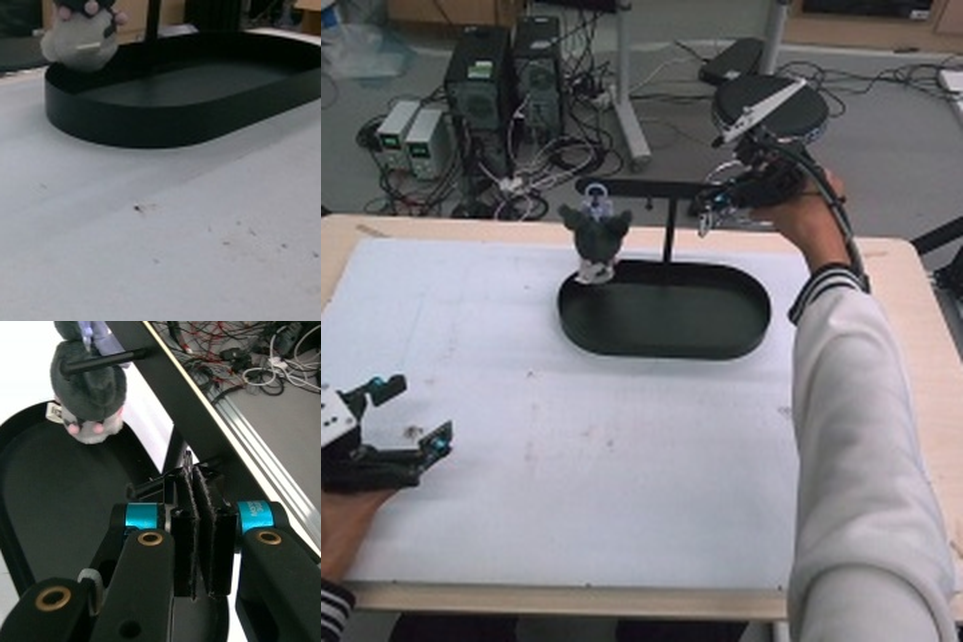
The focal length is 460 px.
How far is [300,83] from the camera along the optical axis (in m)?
0.39

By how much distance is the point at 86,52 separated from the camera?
341mm

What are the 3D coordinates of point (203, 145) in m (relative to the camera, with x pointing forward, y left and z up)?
(0.323, -0.028, 0.010)

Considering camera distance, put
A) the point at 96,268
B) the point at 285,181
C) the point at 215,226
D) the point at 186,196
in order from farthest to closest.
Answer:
the point at 285,181 → the point at 186,196 → the point at 215,226 → the point at 96,268

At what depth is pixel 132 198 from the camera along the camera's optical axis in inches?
9.95

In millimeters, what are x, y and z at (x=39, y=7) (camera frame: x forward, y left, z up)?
(2866, 768, 965)

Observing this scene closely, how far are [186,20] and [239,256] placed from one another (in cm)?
345.2

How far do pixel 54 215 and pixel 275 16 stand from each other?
3792mm

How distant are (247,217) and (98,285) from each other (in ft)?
0.30

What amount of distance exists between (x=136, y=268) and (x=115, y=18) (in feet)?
0.72

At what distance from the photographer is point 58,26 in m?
0.34

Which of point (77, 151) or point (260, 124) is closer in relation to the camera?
point (77, 151)

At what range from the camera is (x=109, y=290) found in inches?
7.33

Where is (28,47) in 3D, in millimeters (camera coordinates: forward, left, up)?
(1311, 383, 327)

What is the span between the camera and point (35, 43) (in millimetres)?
1369

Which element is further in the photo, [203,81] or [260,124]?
[203,81]

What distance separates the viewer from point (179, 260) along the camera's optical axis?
20.8 centimetres

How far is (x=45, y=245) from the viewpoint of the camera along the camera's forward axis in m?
0.21

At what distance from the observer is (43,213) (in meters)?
0.23

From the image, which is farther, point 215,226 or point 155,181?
point 155,181

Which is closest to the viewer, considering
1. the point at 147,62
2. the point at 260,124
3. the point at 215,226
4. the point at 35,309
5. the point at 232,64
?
the point at 35,309

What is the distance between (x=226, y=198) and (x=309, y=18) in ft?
7.36

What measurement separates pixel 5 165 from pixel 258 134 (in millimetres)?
180
